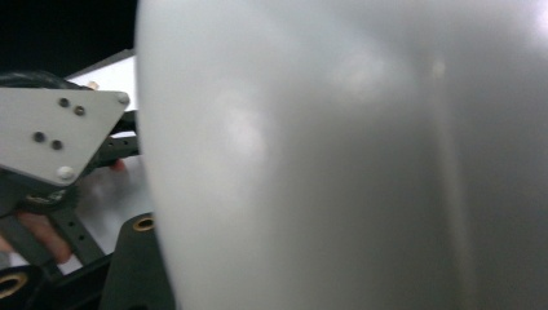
between the spot at (87,80) and the spot at (29,128) which is further from camera Answer: The spot at (87,80) is deeper.
Determine the distance from the spot at (87,80) to the spot at (36,260). Answer: 23.6 cm
Tell me how far into the scene the spot at (126,217) sits, measured from the camera. Answer: The spot at (126,217) sits about 23.6 cm away.
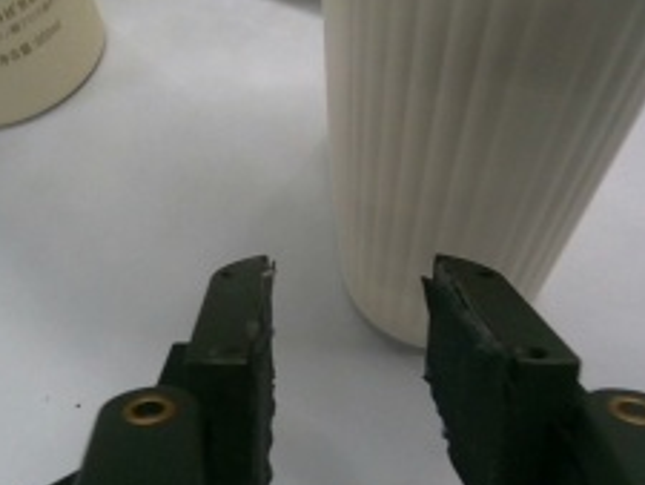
between the ribbed bottle near (494,101) and the spot at (10,185) which is further from camera Answer: The spot at (10,185) is deeper.
Determine the distance from the spot at (290,268) to the ribbed bottle near (494,101). Answer: 10.1 cm
Tell me how far into the scene the spot at (614,474) sits, measured from the camera. Answer: The spot at (614,474) sits about 6.2 cm away.
